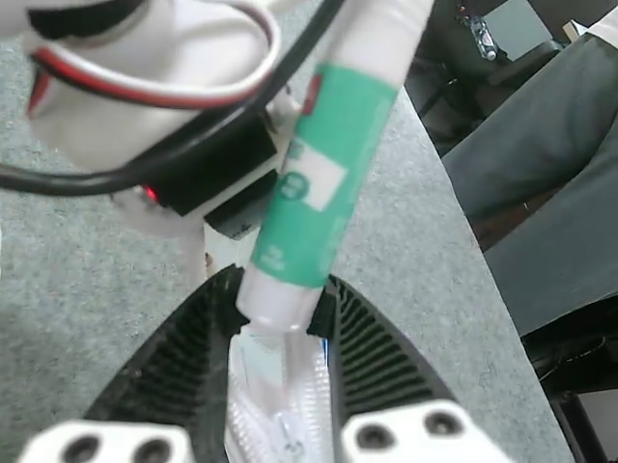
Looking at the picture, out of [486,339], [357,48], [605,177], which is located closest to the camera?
[357,48]

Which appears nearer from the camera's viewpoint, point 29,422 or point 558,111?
point 29,422

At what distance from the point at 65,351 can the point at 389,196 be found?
32.7 centimetres

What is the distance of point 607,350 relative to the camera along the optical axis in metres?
1.408

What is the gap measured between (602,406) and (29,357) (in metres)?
1.705

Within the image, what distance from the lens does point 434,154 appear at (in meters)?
0.535

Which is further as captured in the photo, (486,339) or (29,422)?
(486,339)

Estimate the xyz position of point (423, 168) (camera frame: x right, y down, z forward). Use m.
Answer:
(0.141, -0.068, 0.514)

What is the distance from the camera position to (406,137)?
0.520 meters

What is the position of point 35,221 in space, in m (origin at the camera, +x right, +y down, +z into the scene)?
(-0.170, -0.003, 0.280)

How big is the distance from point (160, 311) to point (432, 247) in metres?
0.291

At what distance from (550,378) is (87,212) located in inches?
66.81

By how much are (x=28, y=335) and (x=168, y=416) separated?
218 mm

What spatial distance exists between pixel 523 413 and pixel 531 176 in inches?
17.79

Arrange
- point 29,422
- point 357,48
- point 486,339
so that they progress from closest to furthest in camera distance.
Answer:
point 357,48
point 29,422
point 486,339

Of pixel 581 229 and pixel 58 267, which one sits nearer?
pixel 58 267

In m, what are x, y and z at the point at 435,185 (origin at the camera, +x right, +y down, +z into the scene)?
(0.155, -0.048, 0.513)

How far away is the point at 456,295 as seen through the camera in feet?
1.496

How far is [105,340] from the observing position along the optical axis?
10.74 inches

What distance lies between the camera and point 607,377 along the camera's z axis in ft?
4.678

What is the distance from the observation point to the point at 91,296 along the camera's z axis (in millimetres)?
279

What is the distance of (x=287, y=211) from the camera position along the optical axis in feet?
0.373

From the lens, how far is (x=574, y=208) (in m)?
0.687
